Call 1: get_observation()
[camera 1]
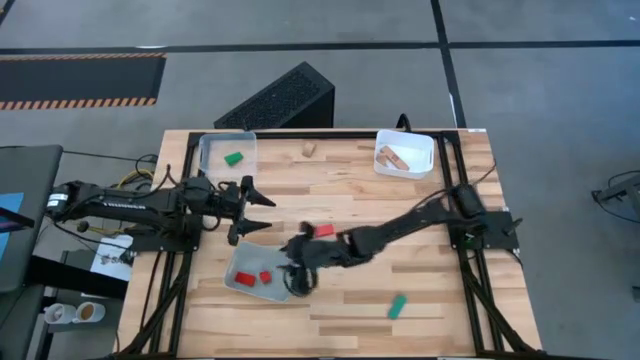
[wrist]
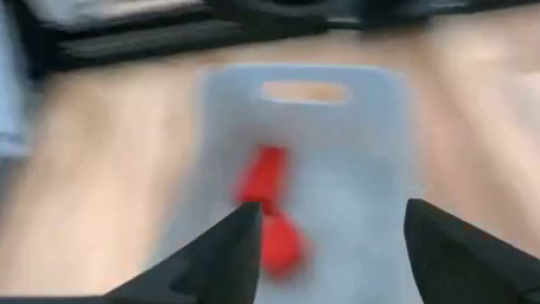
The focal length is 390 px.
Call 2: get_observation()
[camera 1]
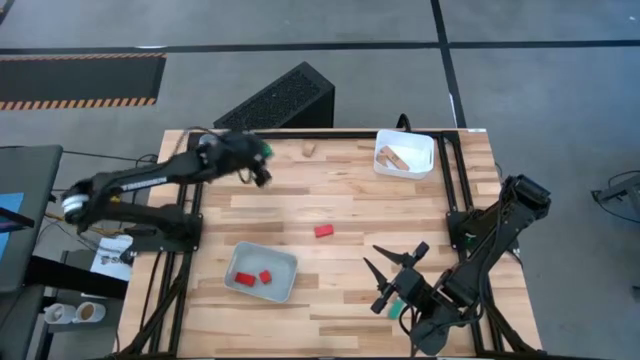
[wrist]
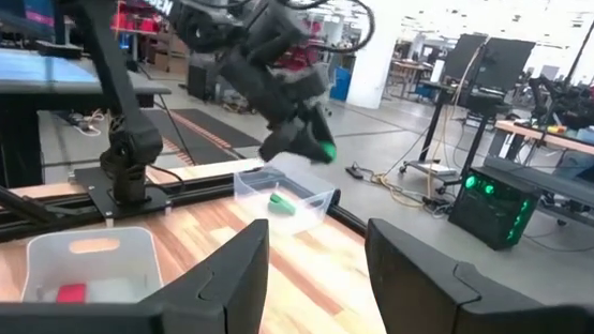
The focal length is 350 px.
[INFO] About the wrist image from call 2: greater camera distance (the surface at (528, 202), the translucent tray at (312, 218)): the surface at (528, 202)
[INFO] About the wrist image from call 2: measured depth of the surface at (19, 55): 42.8 in
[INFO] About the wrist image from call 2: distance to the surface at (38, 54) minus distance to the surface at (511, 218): -52.1 in
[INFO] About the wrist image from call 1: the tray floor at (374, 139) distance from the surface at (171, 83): 8.0 in
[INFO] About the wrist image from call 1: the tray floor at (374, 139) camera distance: 10.8 in
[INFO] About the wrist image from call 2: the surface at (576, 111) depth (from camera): 98.5 in
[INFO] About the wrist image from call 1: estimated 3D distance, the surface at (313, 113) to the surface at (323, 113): 0.3 in
